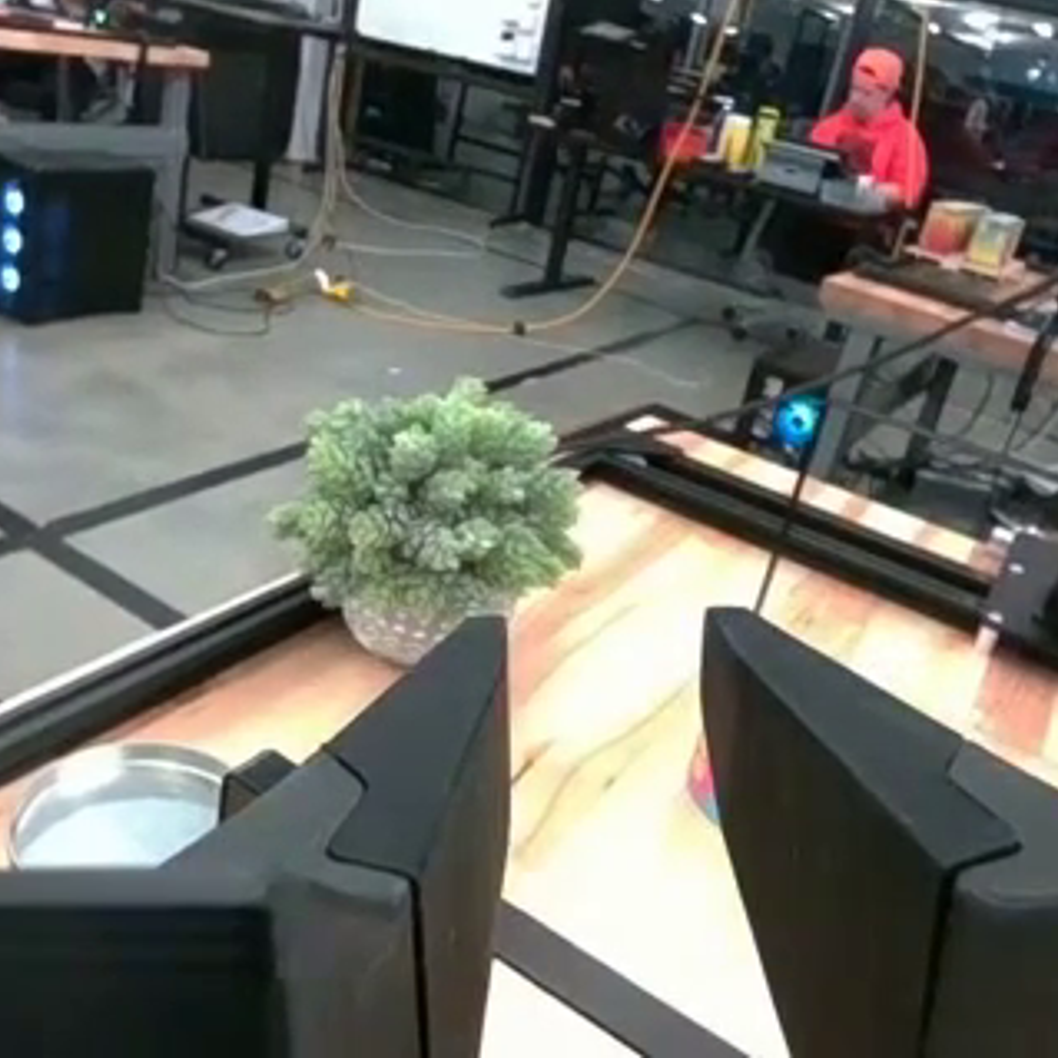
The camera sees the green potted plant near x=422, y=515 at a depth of 512 millimeters.
